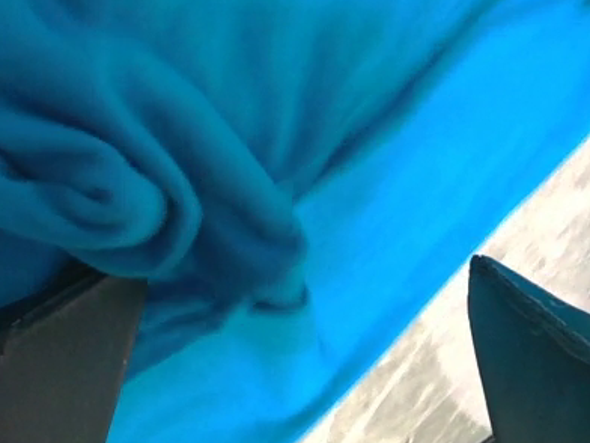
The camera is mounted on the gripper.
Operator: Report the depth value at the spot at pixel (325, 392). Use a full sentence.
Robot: In this image, the depth of the spot at pixel (325, 392) is roughly 0.250 meters.
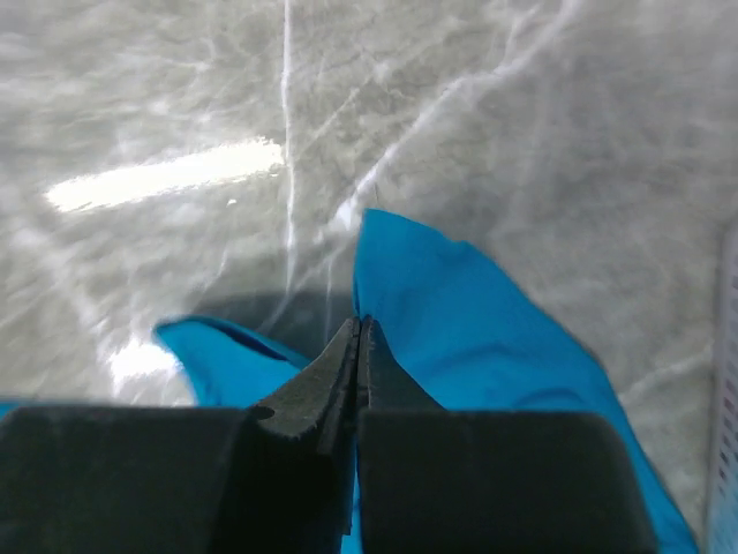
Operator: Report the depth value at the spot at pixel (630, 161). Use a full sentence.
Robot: In this image, the depth of the spot at pixel (630, 161) is roughly 0.209 meters.
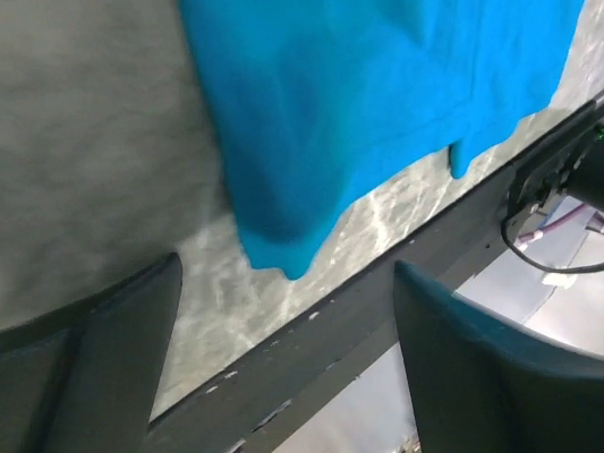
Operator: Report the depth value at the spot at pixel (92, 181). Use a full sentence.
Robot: In this image, the depth of the spot at pixel (92, 181) is roughly 0.115 meters.
